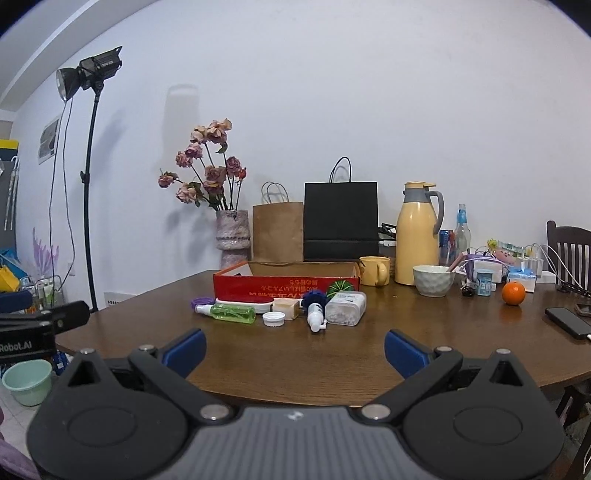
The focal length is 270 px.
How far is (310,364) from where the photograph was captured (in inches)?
13.72

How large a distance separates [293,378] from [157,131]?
1.322 m

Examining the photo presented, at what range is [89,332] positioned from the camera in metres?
0.415

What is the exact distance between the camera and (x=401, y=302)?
611mm

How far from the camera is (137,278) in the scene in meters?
1.252

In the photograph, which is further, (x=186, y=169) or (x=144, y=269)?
(x=144, y=269)

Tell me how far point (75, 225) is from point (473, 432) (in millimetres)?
1965

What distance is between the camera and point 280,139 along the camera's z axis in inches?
39.67

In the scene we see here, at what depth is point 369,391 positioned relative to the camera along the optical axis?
277 millimetres

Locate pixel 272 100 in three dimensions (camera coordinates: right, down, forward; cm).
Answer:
(-10.4, -68.6, 98.8)

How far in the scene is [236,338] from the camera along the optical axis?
436 millimetres

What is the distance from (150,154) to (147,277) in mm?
616

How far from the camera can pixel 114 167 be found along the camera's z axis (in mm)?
1196

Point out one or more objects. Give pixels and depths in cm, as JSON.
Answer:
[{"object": "red cardboard box", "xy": [286, 284], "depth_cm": 58.3}, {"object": "loose green plastic spray bottle", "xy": [232, 314], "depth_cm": 50.4}, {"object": "brown wooden bench", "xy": [425, 332], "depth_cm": 42.8}]

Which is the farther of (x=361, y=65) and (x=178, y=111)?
(x=178, y=111)

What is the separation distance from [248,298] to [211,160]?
2.460 feet

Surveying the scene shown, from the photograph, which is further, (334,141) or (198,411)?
(334,141)

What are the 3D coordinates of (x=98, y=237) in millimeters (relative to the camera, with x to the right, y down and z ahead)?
(-1150, -164, 1281)
